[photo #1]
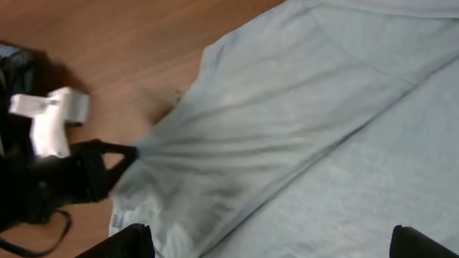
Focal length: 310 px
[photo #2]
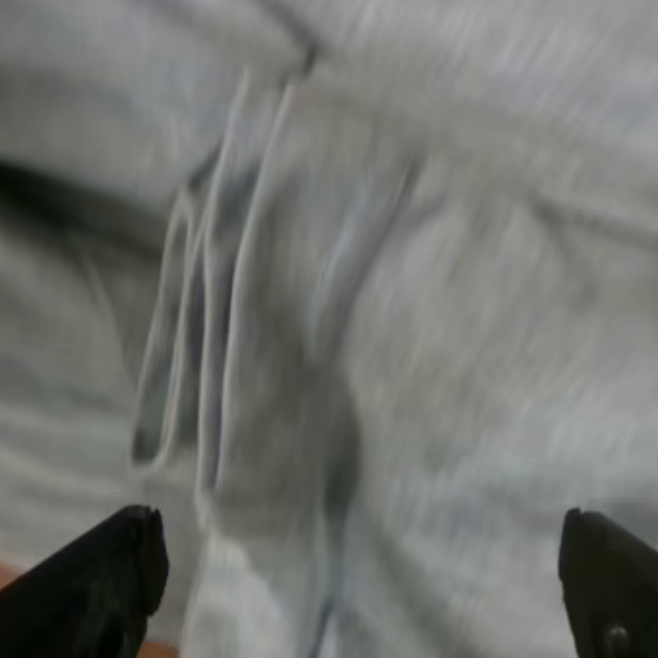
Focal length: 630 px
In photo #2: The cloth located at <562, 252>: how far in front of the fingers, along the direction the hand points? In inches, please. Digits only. 1.7
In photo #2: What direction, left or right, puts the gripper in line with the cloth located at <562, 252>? right
